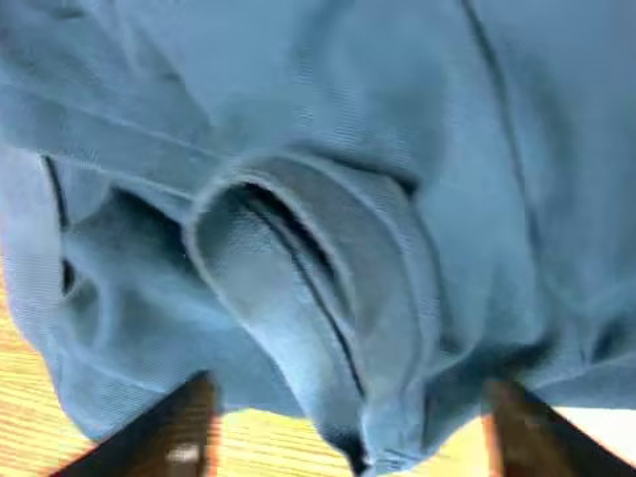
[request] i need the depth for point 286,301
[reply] Roughly 15.5 centimetres.
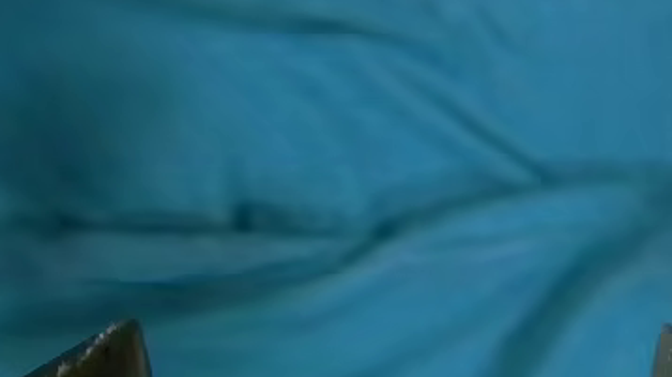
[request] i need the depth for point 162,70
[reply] Roughly 32.1 centimetres.
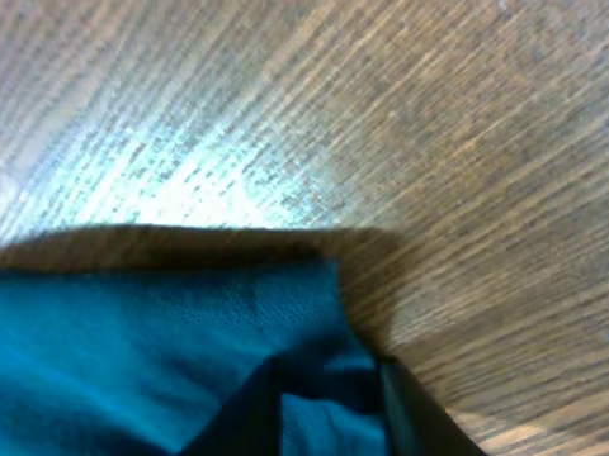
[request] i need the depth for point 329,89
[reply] Roughly 7.4 centimetres.
